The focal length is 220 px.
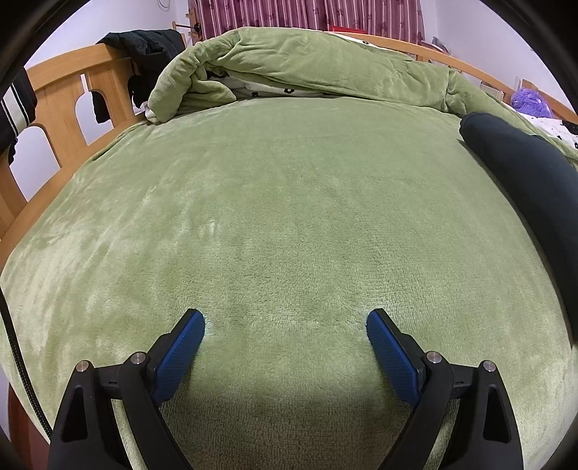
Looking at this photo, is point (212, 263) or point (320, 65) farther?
point (320, 65)

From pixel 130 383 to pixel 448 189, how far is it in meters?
0.261

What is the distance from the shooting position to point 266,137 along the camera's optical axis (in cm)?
26.9

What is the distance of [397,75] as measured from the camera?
437mm

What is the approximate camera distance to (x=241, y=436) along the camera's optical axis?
0.218 ft

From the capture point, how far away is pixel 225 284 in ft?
0.393

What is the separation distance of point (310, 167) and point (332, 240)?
0.099 metres

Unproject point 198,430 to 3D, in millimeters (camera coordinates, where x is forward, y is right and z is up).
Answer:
(67, -37, -76)

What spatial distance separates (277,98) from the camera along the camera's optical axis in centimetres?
48.7

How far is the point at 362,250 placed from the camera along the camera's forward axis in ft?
0.421

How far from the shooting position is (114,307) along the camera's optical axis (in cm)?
10.9

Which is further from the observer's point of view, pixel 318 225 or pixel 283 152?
pixel 283 152

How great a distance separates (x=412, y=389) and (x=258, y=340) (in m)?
0.069

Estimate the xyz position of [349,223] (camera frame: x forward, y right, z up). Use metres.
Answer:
(0.145, 0.043, 0.019)

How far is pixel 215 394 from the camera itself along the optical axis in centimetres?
7.9

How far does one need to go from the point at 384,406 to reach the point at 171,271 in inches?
5.42

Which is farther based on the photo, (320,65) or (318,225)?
(320,65)

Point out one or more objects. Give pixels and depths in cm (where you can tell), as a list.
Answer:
- green blanket [289, 217]: 15.3 cm
- garment [524, 172]
- black coat [145, 46]
- rolled green quilt [289, 68]: 43.3 cm
